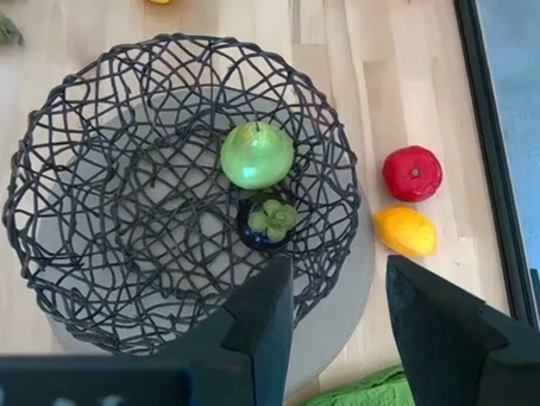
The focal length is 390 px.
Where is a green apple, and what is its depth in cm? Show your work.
Pixel: (257, 147)
Endpoints: (221, 155), (293, 155)
Size in the image = 293 − 221 = 72 px
Physical size ≈ 7.5 cm
Distance from the camera = focal length × physical size ÷ size in the image = 390 × 7.5 ÷ 72 = 40.6 cm
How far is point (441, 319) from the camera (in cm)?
6.8
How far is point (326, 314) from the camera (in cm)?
44.4
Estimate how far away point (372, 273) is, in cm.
46.3
